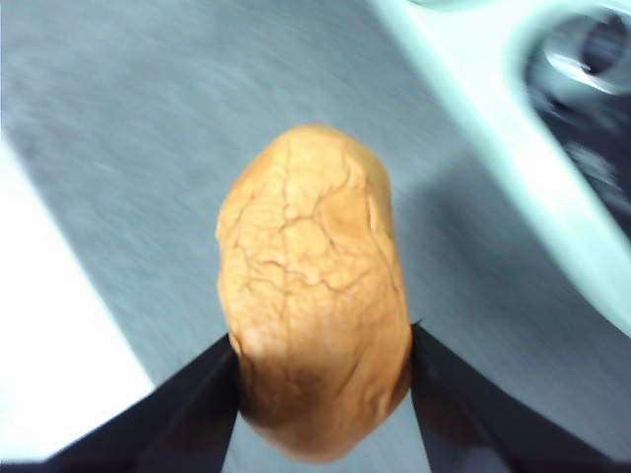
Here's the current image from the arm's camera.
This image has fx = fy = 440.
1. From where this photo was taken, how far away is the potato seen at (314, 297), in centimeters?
9.9 centimeters
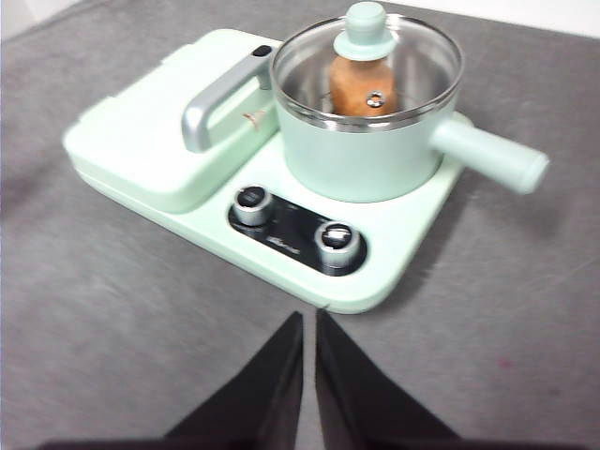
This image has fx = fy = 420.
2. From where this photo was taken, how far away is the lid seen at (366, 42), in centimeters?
33.4 centimeters
